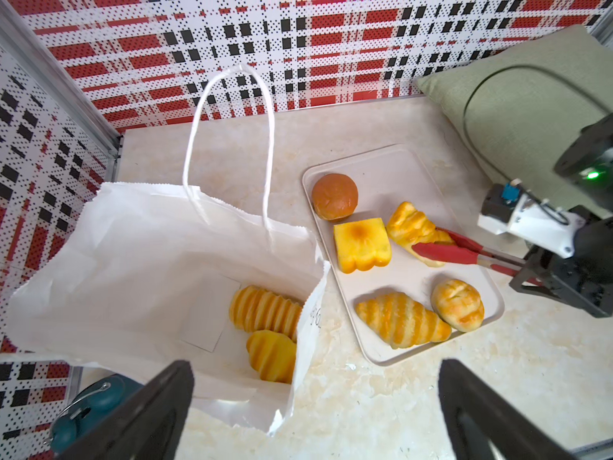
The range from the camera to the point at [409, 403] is 0.389 meters.
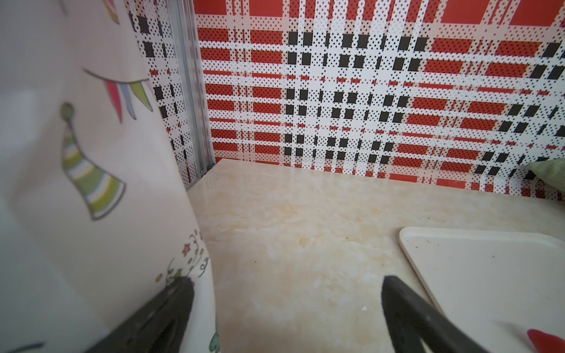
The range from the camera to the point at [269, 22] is 0.399 meters.
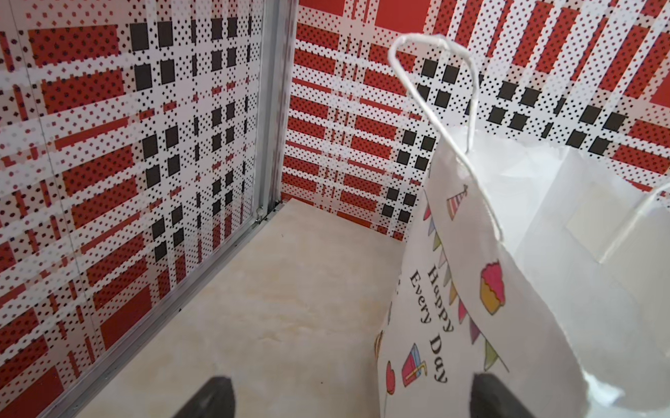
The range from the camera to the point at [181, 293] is 0.489 meters.
